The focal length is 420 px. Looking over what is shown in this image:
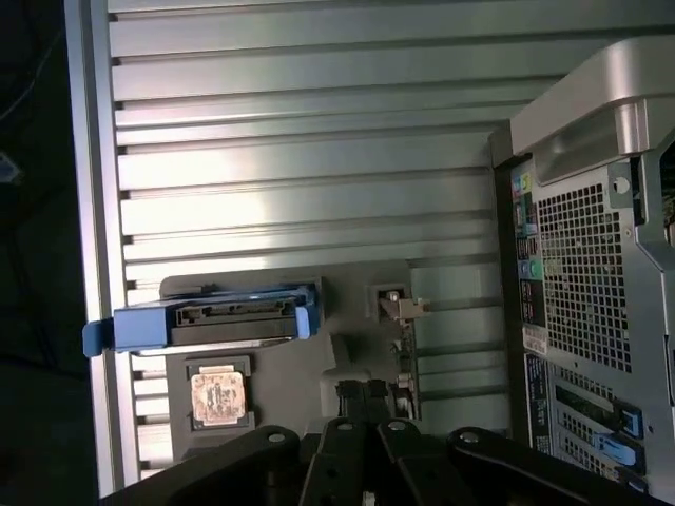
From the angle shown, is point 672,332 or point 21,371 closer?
point 672,332

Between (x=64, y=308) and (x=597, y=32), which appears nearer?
(x=597, y=32)

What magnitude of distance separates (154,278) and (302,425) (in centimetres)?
18.2

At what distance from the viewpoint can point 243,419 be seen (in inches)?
13.61

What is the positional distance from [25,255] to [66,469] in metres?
0.618

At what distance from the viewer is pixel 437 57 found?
372mm

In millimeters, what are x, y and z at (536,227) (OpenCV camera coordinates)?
(156, -24, 323)

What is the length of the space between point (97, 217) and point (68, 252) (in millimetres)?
963

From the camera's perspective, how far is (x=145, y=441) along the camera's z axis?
0.363 m

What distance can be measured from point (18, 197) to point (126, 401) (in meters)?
1.118

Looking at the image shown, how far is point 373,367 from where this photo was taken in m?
0.360

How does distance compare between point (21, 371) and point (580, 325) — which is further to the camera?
point (21, 371)

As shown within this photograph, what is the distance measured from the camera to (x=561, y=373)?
13.29 inches

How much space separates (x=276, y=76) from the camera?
37.1 cm

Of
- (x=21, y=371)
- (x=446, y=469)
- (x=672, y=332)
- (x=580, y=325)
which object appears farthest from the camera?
(x=21, y=371)

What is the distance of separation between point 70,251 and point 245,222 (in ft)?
3.401

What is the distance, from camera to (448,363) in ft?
1.223

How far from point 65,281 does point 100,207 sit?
0.970m

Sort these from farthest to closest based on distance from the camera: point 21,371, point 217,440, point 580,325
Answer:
point 21,371 > point 217,440 > point 580,325

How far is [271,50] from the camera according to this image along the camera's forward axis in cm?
37.2

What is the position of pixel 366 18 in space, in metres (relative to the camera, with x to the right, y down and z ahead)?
(0.027, -0.216, 0.371)

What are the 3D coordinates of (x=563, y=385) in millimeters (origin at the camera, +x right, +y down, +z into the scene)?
(185, 103, 334)

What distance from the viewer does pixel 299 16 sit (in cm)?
37.1
